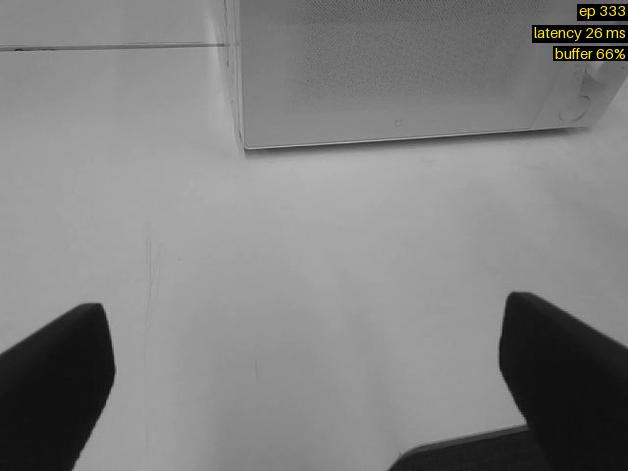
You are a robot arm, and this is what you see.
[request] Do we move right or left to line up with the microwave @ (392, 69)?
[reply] right
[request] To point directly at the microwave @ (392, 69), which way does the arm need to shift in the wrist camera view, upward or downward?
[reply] up
